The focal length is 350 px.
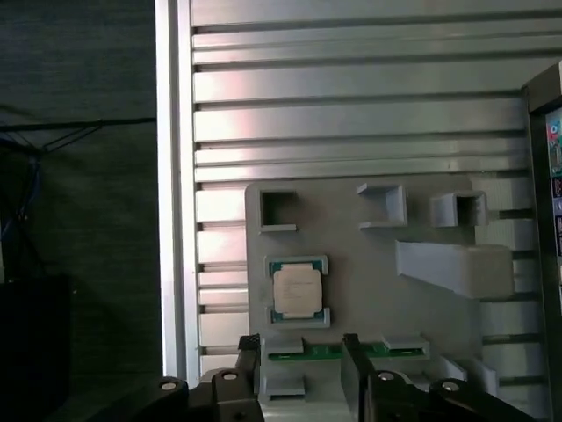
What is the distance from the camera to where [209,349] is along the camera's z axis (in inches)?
13.29

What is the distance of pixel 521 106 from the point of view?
341mm

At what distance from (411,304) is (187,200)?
0.237 metres

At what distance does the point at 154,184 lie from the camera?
47.51 inches

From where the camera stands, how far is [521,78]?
342 mm

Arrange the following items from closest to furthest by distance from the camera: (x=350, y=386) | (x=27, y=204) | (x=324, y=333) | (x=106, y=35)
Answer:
1. (x=350, y=386)
2. (x=324, y=333)
3. (x=27, y=204)
4. (x=106, y=35)

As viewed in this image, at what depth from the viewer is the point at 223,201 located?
0.343 m

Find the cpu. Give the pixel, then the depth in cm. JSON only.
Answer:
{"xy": [298, 291], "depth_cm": 31.4}

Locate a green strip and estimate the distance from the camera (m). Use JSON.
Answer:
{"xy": [325, 351], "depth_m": 0.311}

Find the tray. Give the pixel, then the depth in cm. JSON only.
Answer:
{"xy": [378, 291], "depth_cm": 32.8}

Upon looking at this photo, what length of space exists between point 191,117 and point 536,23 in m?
0.357

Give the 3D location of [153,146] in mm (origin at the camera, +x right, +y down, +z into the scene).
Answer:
(-441, -238, 1216)

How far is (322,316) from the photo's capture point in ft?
1.041

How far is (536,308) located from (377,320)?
15.5 cm

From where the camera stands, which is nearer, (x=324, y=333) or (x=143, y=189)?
(x=324, y=333)

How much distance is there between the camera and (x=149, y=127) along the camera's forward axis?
48.04 inches

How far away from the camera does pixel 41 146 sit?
1.119 metres

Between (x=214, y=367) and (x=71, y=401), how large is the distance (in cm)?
115.2

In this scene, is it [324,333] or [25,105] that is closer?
[324,333]

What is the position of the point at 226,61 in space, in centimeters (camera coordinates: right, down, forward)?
(-5.3, -15.5, 35.1)
